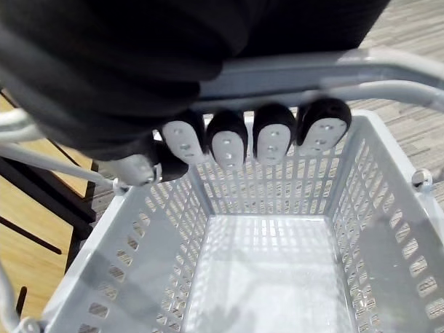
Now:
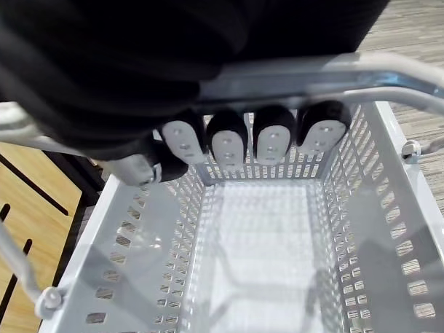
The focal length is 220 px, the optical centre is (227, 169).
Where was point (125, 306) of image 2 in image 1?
out of view
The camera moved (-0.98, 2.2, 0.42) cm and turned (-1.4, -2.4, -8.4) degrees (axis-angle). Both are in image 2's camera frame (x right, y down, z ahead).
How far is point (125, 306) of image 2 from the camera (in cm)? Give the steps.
Match in image 1: out of view, so can't triangulate
Estimated depth ≈ 19.4 cm
